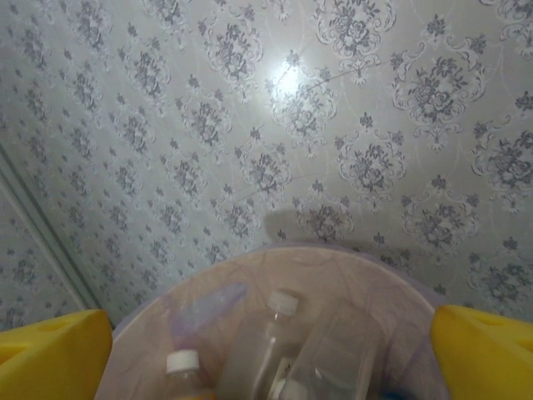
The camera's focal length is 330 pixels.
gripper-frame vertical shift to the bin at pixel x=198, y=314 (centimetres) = down: 18
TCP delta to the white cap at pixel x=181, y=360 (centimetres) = left: 8; down: 19; forward: 14
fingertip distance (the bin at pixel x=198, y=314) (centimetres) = 27
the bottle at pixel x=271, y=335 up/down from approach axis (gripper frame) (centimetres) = down: 18
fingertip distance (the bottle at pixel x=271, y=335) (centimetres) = 24
